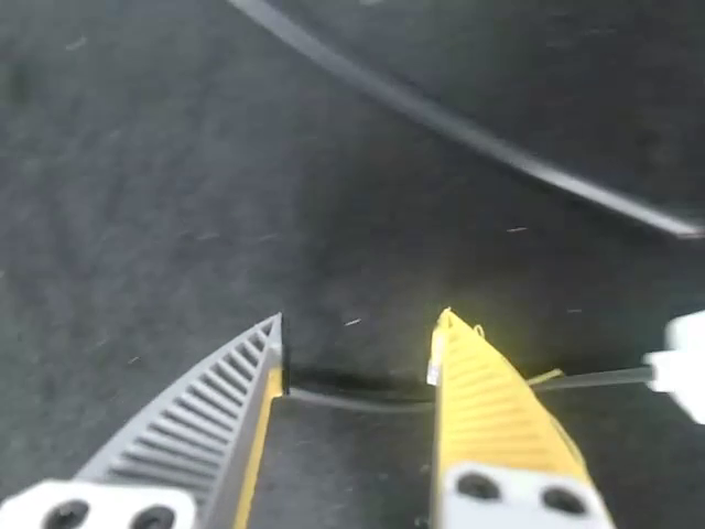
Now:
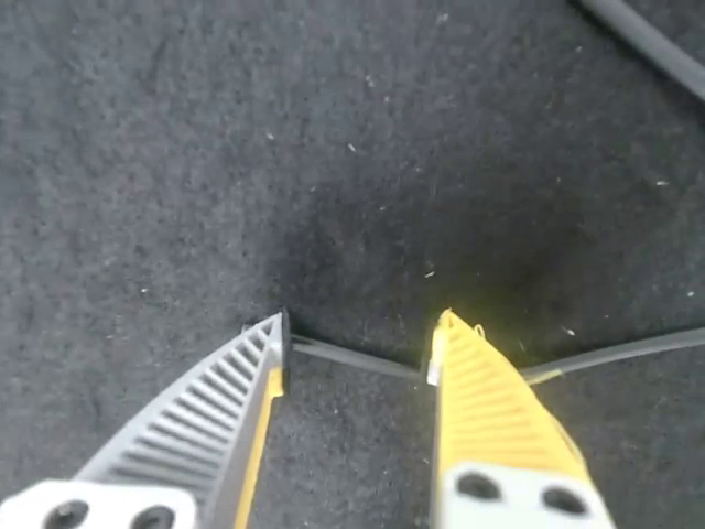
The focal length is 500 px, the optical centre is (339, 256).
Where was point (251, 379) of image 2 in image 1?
on the gripper
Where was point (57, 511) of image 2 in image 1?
on the gripper
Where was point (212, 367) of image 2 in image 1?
on the gripper
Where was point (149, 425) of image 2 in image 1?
on the gripper
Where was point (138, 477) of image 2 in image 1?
on the gripper
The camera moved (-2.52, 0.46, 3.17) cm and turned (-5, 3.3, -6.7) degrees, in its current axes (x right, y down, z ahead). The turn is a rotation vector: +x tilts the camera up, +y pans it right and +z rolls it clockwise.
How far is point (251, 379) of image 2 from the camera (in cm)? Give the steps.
Match in image 1: it moves with the camera, so can't triangulate
Depth by eye ≈ 10.1 cm
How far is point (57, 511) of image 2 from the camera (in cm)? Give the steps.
Match in image 1: it moves with the camera, so can't triangulate
Depth by eye ≈ 6.9 cm
